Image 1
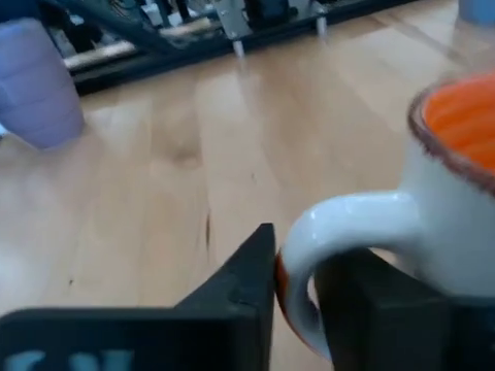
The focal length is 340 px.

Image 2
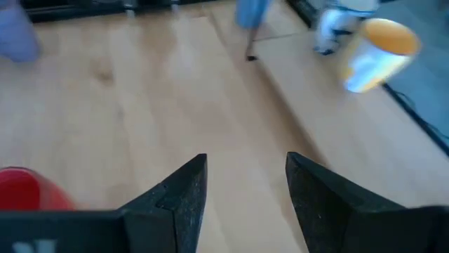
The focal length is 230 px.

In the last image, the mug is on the right.
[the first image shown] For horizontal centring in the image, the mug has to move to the right.
